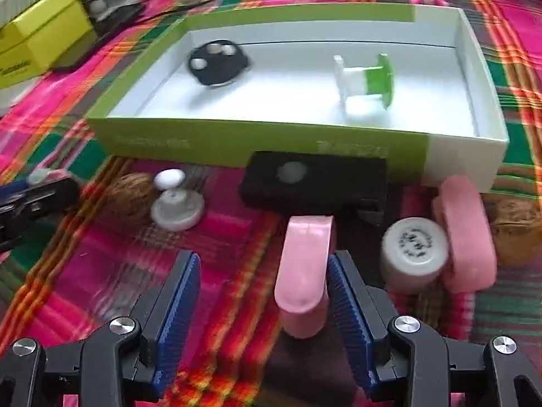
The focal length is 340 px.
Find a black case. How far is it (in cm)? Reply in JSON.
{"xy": [316, 182], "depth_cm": 14.6}
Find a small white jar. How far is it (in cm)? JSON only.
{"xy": [416, 254], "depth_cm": 11.6}
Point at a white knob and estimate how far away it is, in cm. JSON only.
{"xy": [177, 204], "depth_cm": 16.0}
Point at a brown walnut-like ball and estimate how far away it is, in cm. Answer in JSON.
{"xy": [130, 199], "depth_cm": 16.1}
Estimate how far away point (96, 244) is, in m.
0.178
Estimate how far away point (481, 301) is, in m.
0.111
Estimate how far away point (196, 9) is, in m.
0.398
